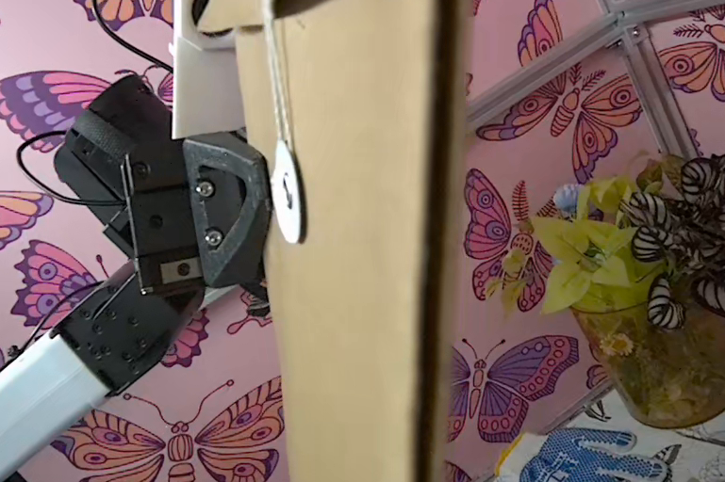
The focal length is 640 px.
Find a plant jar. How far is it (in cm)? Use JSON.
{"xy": [679, 372], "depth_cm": 71.3}
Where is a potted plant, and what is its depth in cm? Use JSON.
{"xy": [653, 246], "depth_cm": 61.4}
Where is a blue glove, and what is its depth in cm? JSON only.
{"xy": [571, 470], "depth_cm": 75.6}
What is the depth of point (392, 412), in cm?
6.6
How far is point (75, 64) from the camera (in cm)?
73.9
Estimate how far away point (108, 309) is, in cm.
39.1
